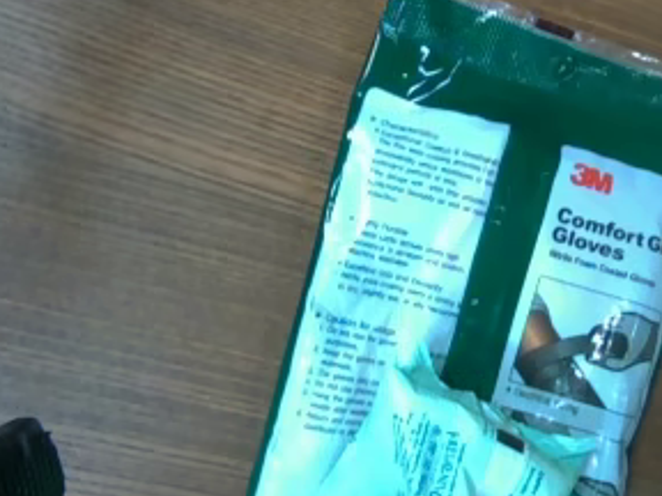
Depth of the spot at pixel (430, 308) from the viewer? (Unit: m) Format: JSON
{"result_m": 0.25}
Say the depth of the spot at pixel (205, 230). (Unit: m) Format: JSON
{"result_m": 0.26}
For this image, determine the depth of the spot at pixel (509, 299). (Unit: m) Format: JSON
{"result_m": 0.25}
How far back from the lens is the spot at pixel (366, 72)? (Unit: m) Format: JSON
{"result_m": 0.25}
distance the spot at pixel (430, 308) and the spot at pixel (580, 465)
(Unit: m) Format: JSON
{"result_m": 0.07}
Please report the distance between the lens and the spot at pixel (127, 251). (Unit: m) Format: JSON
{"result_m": 0.26}
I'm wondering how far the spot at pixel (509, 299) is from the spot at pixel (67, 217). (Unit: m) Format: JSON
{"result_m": 0.15}
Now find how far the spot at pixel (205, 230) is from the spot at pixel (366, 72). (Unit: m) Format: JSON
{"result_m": 0.08}
